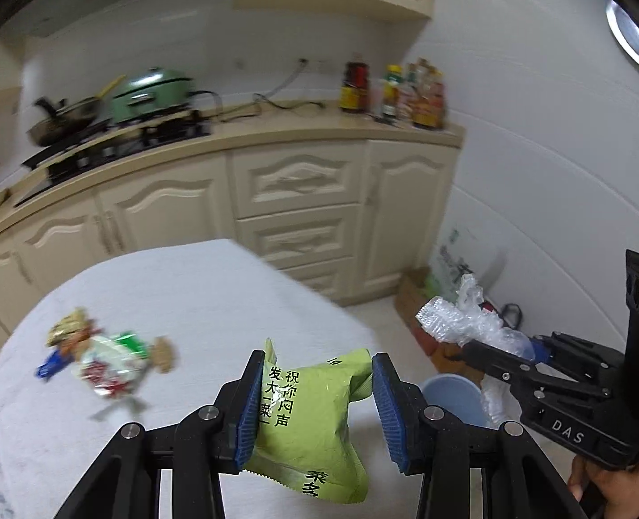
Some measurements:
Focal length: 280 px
Prompt: I need to know: is pixel (268, 214) over 630 millimeters from the camera?
Response: yes

Prompt: Depth estimate for the table at (193, 289), please. Report lengths in millimetres. Roughly is fine.
Response: 287

Prompt: What's the z-distance of pixel (265, 434) from the camera in millimetres? Roughly is fine.
Response: 83

Prompt: I want the one farther from the camera, pixel (304, 218) or the green snack wrapper at (314, 428).
Response: pixel (304, 218)

Prompt: I need to know if pixel (168, 290) is closer than 200 millimeters to the camera.
Response: no

Prompt: Compute the depth of pixel (525, 256) in camera coordinates. Report lengths in millimetres. Roughly is fine.
Response: 707

Prompt: What's the z-distance of pixel (429, 453) from the camera in millimetres? Roughly is fine.
Response: 57

Prompt: Are the camera and pixel (351, 127) separated by more than 400 millimeters?
Response: yes

